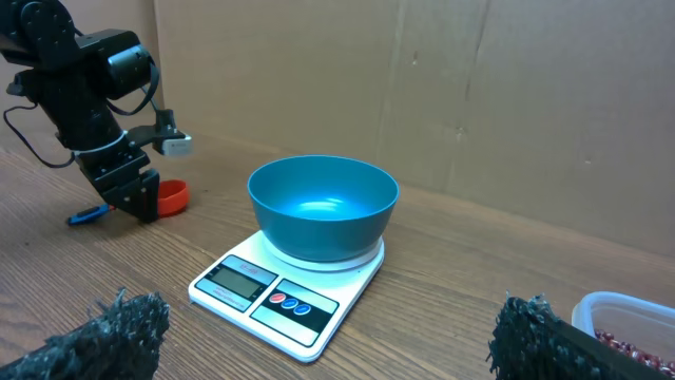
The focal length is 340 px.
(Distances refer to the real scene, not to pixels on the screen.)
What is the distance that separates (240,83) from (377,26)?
35.7 cm

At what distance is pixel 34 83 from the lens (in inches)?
13.35

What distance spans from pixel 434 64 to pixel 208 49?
0.55m

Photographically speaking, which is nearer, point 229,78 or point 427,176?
point 427,176

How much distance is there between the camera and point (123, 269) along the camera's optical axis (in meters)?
0.38

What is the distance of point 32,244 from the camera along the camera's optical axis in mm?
409

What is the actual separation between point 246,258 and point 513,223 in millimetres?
419

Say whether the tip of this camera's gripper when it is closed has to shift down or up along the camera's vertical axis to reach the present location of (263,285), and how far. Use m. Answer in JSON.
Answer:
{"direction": "down", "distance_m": 0.063}

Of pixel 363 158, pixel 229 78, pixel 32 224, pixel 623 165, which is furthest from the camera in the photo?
pixel 229 78

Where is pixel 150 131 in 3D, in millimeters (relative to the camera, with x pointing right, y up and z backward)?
(-248, 77, -457)

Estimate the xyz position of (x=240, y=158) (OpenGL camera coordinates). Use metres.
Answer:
(-0.197, 0.062, -0.720)

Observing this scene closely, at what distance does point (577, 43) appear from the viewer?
18.39 inches

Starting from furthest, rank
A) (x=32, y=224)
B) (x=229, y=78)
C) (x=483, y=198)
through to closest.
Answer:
(x=229, y=78), (x=483, y=198), (x=32, y=224)

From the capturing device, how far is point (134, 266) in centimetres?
38.6

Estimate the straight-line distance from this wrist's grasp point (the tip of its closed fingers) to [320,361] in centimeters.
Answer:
22.9

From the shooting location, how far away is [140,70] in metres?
0.39

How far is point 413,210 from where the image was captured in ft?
1.84

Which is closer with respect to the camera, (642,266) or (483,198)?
(642,266)

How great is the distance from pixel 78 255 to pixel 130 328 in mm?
408

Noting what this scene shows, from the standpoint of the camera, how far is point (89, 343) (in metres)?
0.07

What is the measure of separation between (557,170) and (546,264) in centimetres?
16.4

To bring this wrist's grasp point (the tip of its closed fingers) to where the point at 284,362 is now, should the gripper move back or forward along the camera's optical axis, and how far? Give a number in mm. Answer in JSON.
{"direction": "forward", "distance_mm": 195}

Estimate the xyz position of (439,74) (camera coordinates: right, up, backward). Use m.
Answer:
(0.175, 0.191, -0.572)

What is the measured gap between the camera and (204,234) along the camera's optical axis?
1.492 ft

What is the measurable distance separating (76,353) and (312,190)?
0.40m

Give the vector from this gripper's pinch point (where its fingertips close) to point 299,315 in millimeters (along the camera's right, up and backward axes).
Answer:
(-33, -82, -220)

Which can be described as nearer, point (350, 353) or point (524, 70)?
point (350, 353)
